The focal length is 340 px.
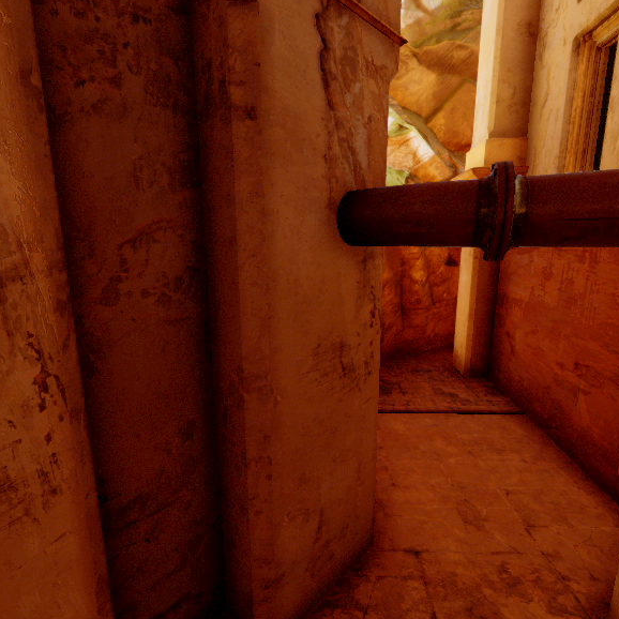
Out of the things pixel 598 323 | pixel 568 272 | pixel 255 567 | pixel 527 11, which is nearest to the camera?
pixel 255 567

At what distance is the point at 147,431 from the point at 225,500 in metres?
1.13

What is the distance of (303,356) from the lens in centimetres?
305

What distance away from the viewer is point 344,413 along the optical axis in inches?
142

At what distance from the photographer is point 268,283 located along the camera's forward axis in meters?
2.65

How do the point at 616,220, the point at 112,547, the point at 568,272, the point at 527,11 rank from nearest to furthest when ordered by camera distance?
the point at 616,220, the point at 112,547, the point at 568,272, the point at 527,11

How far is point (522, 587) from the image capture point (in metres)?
3.91

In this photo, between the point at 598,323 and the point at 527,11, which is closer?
the point at 598,323

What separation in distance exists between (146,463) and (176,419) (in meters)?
0.39

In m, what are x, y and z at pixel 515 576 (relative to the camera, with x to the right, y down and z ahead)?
(2.37, 3.07, 4.03)

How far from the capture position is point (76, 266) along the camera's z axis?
7.51 ft

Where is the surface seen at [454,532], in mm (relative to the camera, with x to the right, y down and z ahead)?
(1918, 2954, 4617)

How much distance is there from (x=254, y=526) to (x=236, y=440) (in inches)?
31.1

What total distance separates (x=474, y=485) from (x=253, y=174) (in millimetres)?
5679

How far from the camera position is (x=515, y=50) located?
7.92 m

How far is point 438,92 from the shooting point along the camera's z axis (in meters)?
15.5

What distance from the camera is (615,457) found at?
5.13 metres

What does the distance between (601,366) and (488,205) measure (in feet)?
15.5

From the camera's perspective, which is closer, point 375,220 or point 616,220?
point 616,220

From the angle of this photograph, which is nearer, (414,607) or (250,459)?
(250,459)

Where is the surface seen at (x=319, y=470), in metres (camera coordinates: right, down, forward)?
(0.10, 1.60, 3.44)

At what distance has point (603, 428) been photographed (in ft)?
17.6

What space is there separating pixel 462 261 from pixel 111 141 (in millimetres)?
9541
